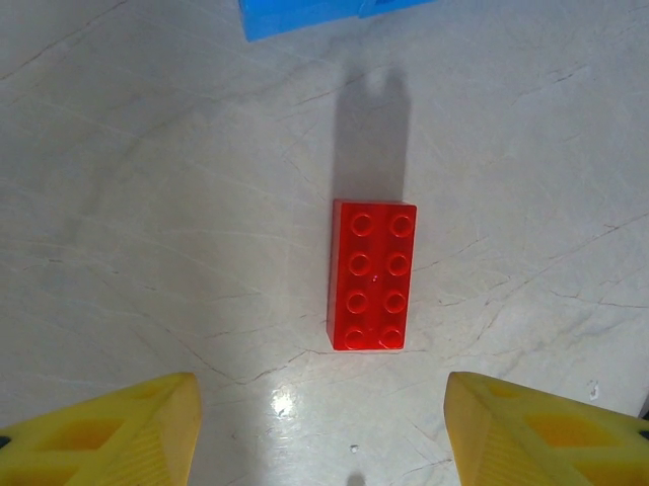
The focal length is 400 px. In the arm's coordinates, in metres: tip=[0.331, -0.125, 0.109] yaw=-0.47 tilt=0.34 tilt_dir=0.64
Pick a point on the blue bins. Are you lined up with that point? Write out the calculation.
Blue bins: pixel (304, 15)
Spot straight below the gripper: (289, 292)
Offset right in the picture ≈ 0.003 m
Offset up in the picture ≈ 0.102 m
Picture right, in the arm's axes = (cos(yaw), sin(yaw)) = (cos(-0.47), sin(-0.47)) = (0.892, -0.453)
Picture up, in the arm's axes = (-sin(yaw), cos(yaw)) = (0.453, 0.892)
Move = offset right × picture right + offset up × picture up = 0.003 × (0.892, -0.453) + 0.102 × (0.453, 0.892) = (0.049, 0.090) m
Target = tip + move = (0.331, -0.125) + (0.049, 0.090) = (0.380, -0.035) m
Distance to move = √(0.049² + 0.090²) = 0.102 m
Lined up (within 0.02 m)? 0.102 ≥ 0.02, so no
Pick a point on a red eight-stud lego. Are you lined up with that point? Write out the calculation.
Red eight-stud lego: pixel (371, 274)
Spot straight below the gripper: (289, 292)
Offset right in the picture ≈ 0.032 m
Offset up in the picture ≈ 0.012 m
Picture right, in the arm's axes = (cos(yaw), sin(yaw)) = (cos(-0.47), sin(-0.47)) = (0.892, -0.453)
Picture up, in the arm's axes = (-sin(yaw), cos(yaw)) = (0.453, 0.892)
Move = offset right × picture right + offset up × picture up = 0.032 × (0.892, -0.453) + 0.012 × (0.453, 0.892) = (0.034, -0.004) m
Target = tip + move = (0.331, -0.125) + (0.034, -0.004) = (0.365, -0.129) m
Distance to move = √(0.034² + (-0.004)²) = 0.034 m
Lined up (within 0.02 m)? 0.034 ≥ 0.02, so no
